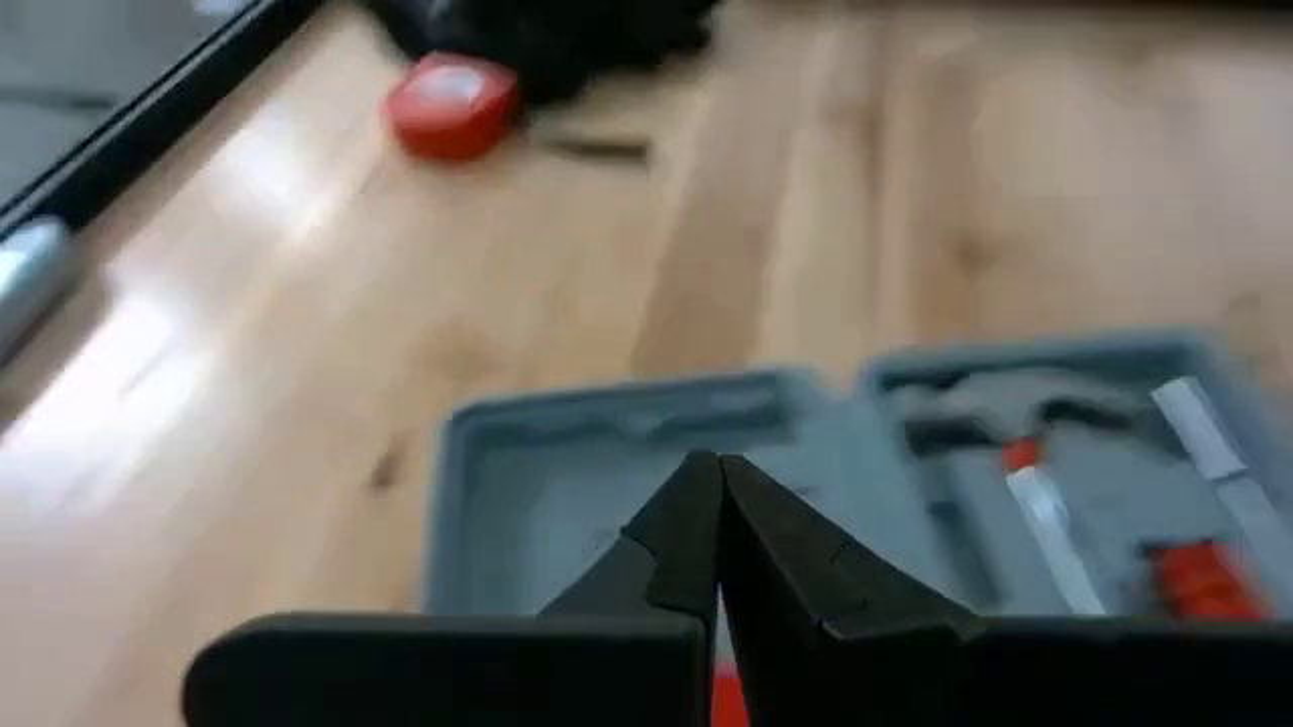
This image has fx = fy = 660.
I'm curious how wide the tape measure is.
Options: 13.0 cm | 6.1 cm
Answer: 6.1 cm
